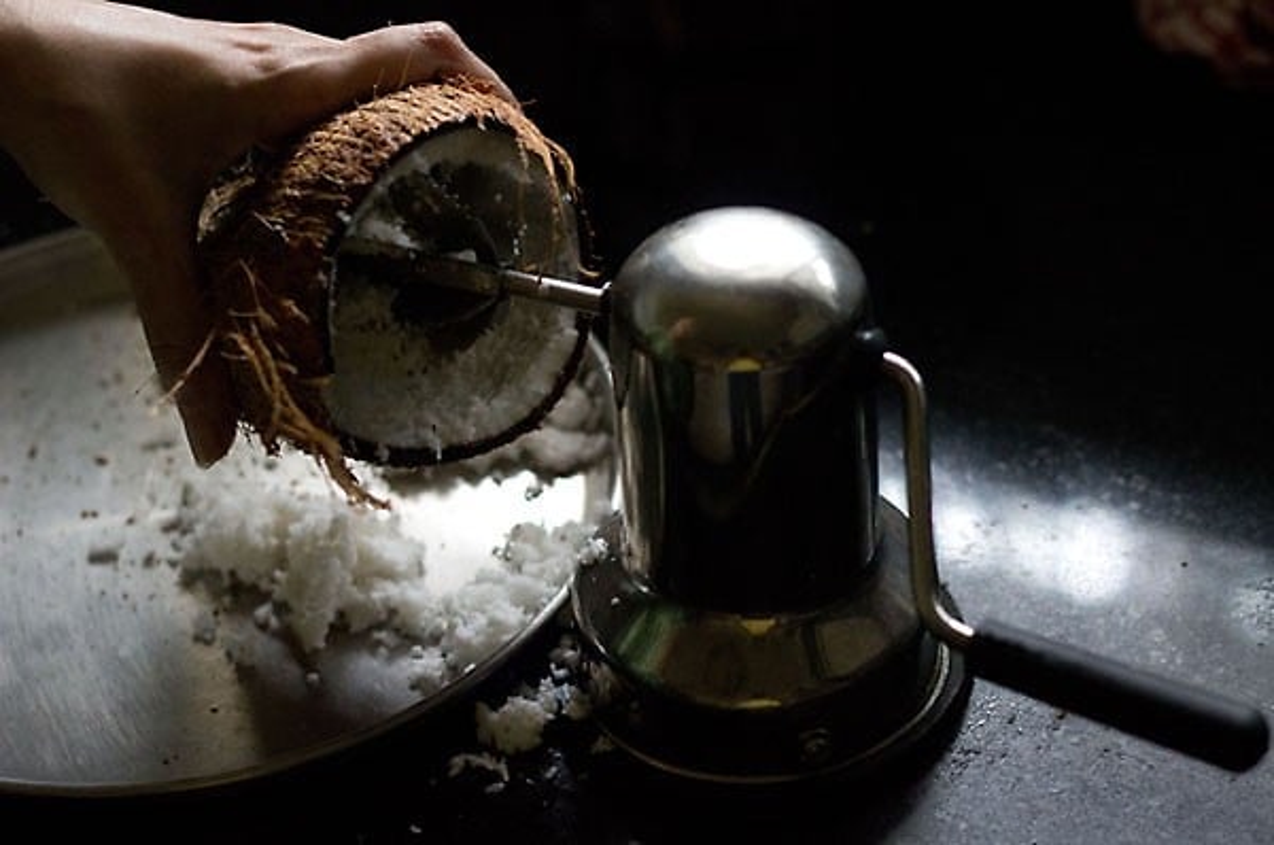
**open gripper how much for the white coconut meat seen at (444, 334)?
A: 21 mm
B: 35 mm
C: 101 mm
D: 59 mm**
C: 101 mm

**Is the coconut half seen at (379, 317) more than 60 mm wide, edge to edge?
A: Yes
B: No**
A: Yes

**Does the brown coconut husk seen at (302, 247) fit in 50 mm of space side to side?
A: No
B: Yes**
A: No

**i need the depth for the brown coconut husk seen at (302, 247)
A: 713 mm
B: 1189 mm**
A: 713 mm

